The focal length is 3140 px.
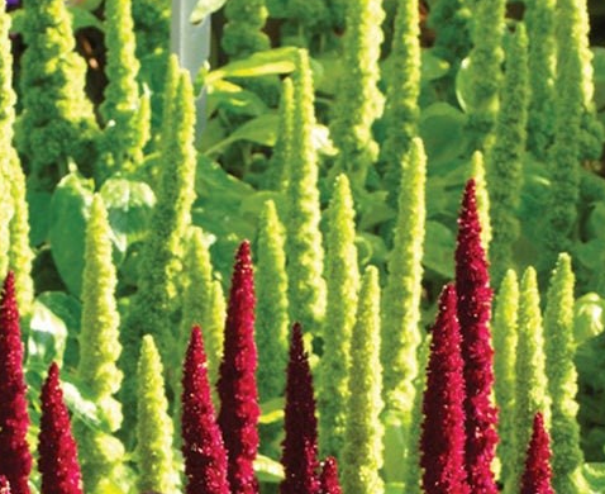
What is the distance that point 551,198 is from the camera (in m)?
4.71

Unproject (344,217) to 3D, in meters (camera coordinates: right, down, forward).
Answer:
(0.04, -0.03, 3.29)

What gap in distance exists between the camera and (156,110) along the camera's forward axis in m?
5.19

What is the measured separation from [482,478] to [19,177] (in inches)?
46.6

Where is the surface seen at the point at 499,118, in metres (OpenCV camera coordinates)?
(0.29, -0.19, 4.62)

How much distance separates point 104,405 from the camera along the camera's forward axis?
125 inches

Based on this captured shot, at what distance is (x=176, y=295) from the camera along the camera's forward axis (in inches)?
149

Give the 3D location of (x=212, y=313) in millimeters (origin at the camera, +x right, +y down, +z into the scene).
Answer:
(-94, 69, 3275)

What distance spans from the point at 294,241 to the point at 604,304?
677mm

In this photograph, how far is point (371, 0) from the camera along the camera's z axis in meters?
4.68

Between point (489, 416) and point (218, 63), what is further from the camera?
point (218, 63)

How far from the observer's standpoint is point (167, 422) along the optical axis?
115 inches

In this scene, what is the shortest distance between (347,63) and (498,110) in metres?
0.36

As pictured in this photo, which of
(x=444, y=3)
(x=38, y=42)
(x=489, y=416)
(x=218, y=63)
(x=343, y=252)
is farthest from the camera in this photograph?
(x=218, y=63)

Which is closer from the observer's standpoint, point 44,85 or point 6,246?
point 6,246

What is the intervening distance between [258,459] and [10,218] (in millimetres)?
381

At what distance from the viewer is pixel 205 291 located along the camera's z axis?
3.36 m

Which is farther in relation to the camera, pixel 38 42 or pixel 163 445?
pixel 38 42

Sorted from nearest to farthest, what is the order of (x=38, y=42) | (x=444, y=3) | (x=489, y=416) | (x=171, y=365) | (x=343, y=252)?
(x=489, y=416)
(x=343, y=252)
(x=171, y=365)
(x=38, y=42)
(x=444, y=3)

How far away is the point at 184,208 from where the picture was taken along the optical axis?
3693 mm

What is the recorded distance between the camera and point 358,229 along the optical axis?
4.91 meters

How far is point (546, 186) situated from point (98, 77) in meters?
2.71

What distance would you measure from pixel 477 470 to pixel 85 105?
227cm
